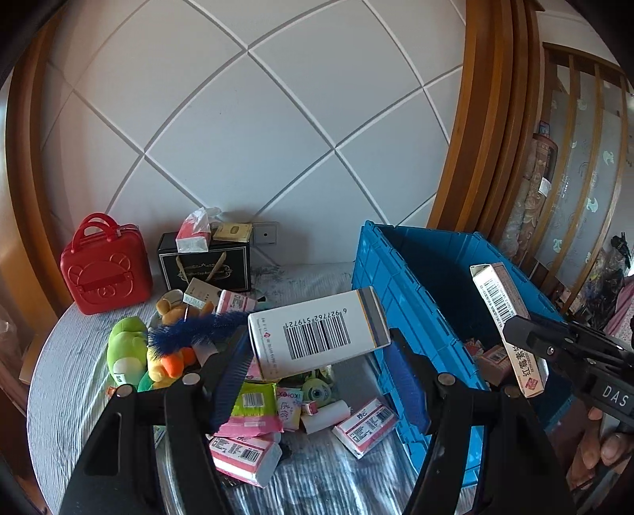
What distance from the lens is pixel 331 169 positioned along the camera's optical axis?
0.749 meters

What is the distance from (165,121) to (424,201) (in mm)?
992

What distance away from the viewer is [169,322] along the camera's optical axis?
1.567ft

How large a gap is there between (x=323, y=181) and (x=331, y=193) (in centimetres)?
5.4

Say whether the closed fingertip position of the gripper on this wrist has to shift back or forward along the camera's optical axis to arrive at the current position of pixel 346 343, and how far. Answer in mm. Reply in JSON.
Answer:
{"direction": "back", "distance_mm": 28}

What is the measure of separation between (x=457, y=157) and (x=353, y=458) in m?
0.958

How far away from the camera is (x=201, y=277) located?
2.213 ft

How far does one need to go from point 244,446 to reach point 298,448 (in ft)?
0.415

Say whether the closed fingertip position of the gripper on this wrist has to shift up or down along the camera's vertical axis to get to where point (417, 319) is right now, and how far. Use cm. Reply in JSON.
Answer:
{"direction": "down", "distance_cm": 4.3}

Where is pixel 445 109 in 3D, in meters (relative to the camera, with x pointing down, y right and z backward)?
(-0.616, 0.501, -0.695)

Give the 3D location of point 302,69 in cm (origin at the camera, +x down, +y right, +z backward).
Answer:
(-57.8, -4.1, -53.1)

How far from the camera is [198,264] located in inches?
25.46

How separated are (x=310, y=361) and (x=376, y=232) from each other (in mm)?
470

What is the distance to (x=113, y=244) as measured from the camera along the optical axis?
1.636 ft

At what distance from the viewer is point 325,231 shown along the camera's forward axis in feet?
2.888

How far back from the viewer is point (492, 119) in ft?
1.970

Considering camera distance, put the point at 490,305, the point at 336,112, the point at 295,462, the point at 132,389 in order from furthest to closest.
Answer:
1. the point at 336,112
2. the point at 295,462
3. the point at 490,305
4. the point at 132,389

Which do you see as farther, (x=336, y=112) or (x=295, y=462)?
(x=336, y=112)

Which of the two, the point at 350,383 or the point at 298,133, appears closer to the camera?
the point at 350,383

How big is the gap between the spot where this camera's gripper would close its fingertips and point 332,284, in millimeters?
725

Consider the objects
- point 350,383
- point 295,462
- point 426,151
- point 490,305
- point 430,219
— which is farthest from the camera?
point 430,219

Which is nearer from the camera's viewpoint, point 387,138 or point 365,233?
point 365,233

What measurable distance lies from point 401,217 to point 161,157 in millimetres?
901

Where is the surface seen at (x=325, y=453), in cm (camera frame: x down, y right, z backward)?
(37.7, 1.9, -39.2)

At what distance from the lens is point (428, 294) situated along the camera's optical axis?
363 millimetres

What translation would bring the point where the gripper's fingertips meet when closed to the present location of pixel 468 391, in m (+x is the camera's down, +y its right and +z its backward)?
(0.008, 0.053, 0.066)

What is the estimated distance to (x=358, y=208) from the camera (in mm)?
863
